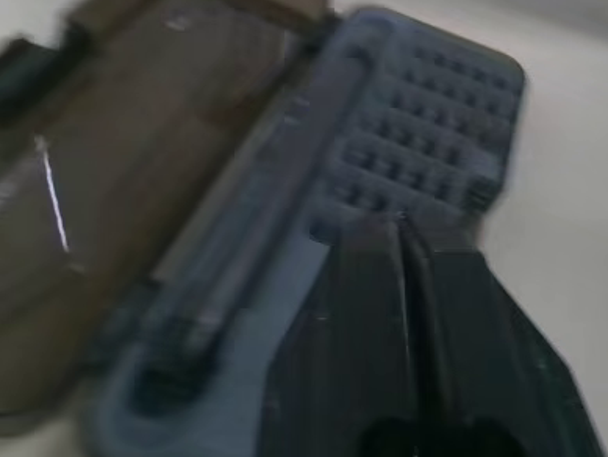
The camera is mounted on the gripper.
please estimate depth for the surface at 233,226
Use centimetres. 18.5 centimetres
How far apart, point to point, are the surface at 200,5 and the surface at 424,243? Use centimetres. 20.8 centimetres
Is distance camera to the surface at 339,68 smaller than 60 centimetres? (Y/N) Y
